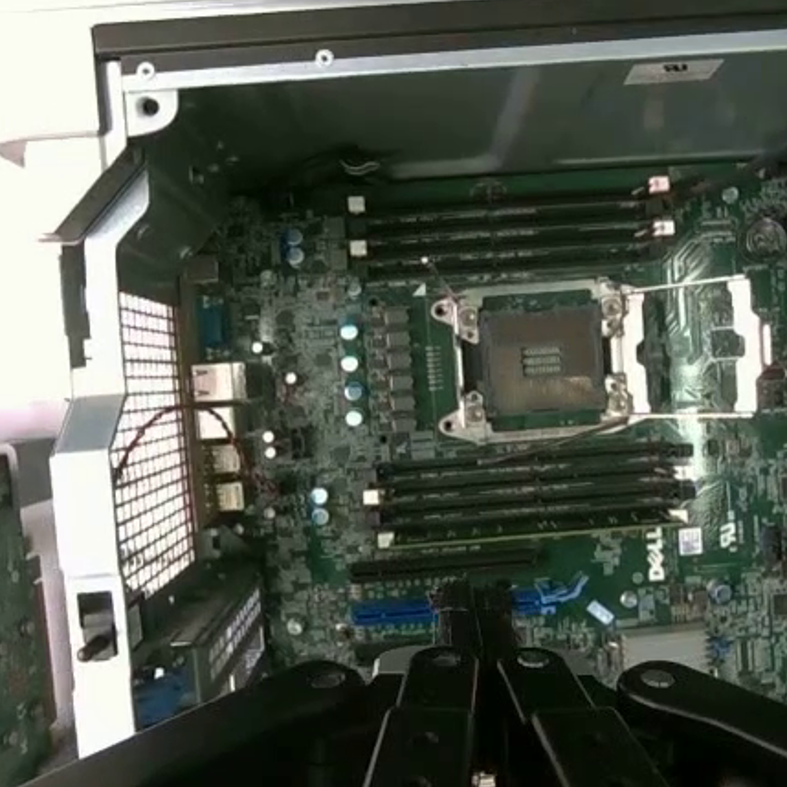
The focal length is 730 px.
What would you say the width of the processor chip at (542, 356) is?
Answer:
Roughly 5.9 cm.
